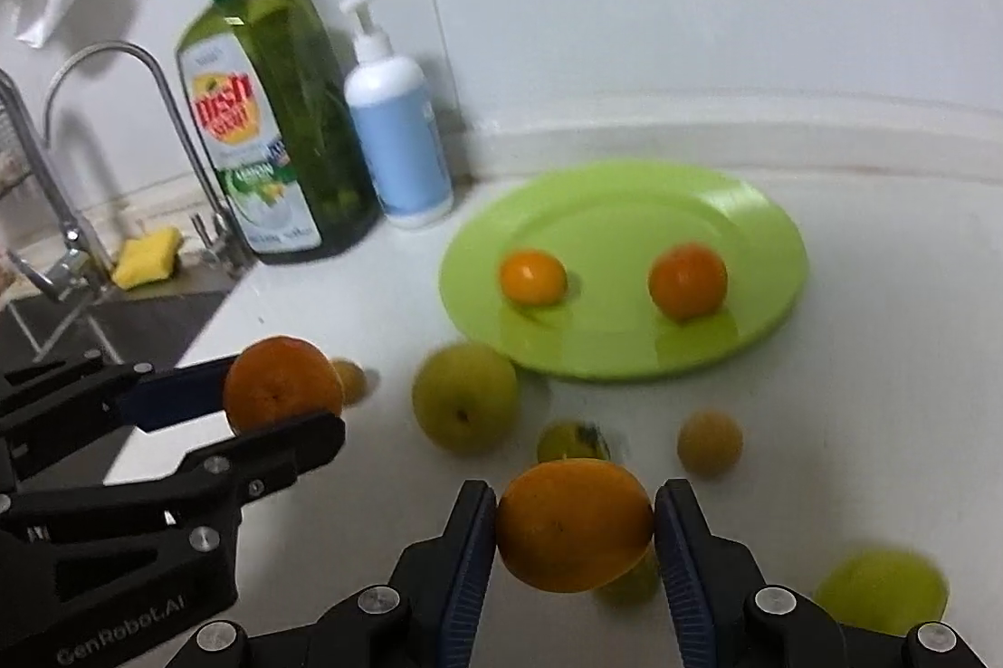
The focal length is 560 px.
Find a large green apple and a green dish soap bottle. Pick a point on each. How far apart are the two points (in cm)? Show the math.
Large green apple: at (463, 394), depth: about 23.2 cm
Green dish soap bottle: at (257, 62), depth: about 29.7 cm
Offset in the image plane: about 26.9 cm
Depth offset = 29.7 - 23.2 = 6.5 cm
Total distance = sqrt(offset in the image plane^2 + depth offset^2) = sqrt(26.9^2 + 6.5^2) = 27.7 cm
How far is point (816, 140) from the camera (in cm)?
40.4
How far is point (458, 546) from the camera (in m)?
0.094
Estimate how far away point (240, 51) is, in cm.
28.7
